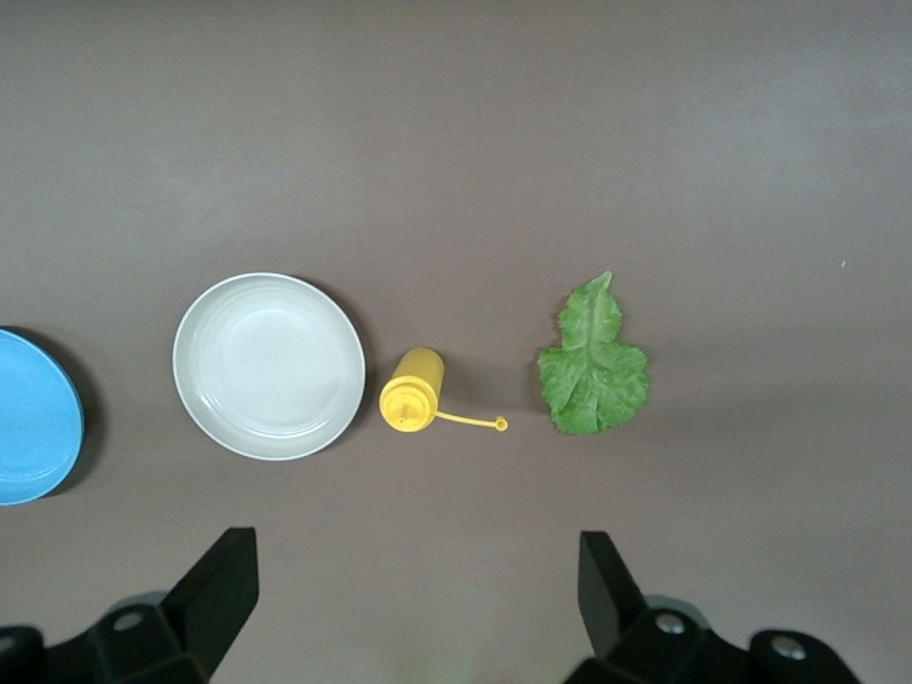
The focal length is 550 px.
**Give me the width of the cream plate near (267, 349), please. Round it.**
20 cm

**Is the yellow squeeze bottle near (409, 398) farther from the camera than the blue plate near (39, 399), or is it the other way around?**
The blue plate

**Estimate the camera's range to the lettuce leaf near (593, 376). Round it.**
57 cm

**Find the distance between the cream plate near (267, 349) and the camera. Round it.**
58 cm

